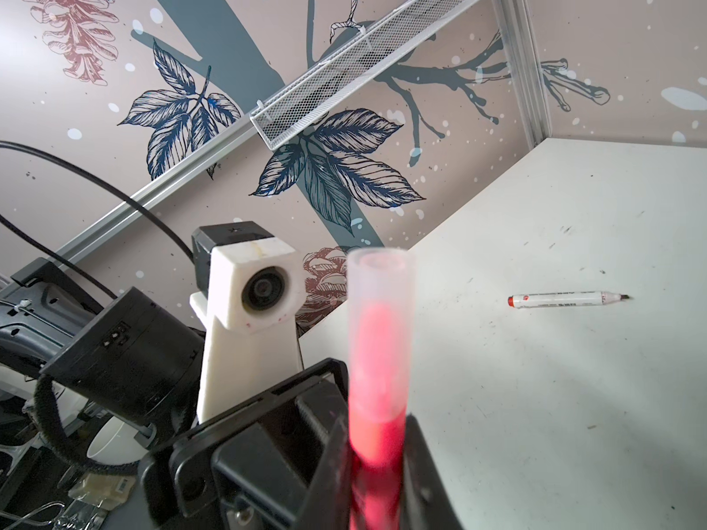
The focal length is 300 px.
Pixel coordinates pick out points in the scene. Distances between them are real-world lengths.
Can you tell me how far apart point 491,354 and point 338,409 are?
310 mm

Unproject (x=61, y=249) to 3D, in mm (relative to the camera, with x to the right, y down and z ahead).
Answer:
(-466, -23, 517)

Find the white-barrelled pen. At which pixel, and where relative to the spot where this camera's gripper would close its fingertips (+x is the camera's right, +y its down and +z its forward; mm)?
(566, 299), offset (265, -8, 264)

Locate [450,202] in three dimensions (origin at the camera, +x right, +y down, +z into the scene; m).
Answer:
(0.242, -0.143, 0.713)

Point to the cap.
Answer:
[378,299]

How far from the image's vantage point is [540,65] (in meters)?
0.600

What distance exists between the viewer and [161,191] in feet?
1.717

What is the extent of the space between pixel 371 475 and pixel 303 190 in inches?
22.88

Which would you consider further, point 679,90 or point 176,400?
point 679,90

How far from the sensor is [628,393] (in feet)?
0.892

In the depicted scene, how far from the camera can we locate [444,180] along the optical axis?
2.255 ft

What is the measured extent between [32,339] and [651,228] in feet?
2.201

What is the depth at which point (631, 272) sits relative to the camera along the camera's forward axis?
1.127ft

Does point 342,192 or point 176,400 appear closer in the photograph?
point 176,400

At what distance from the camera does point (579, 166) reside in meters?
0.521

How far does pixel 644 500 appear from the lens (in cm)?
22.4

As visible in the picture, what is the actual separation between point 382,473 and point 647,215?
520 mm

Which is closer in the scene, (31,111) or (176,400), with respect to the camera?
(176,400)

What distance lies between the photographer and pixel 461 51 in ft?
1.939
